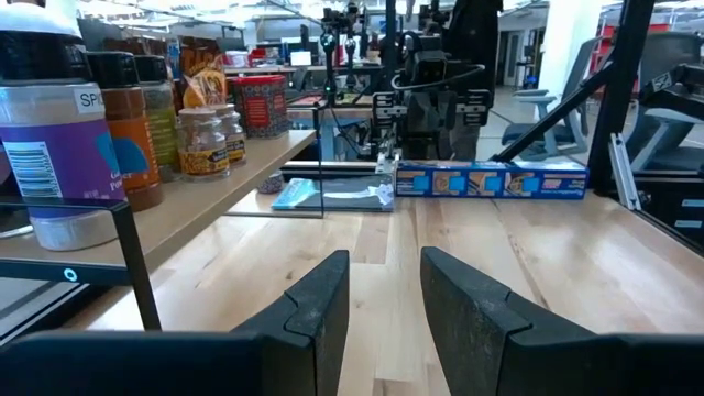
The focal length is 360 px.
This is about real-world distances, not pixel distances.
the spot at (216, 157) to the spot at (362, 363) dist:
22 centimetres
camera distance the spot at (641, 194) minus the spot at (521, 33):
-311 centimetres
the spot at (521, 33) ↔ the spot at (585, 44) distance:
196 centimetres
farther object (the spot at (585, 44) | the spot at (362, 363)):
The spot at (585, 44)
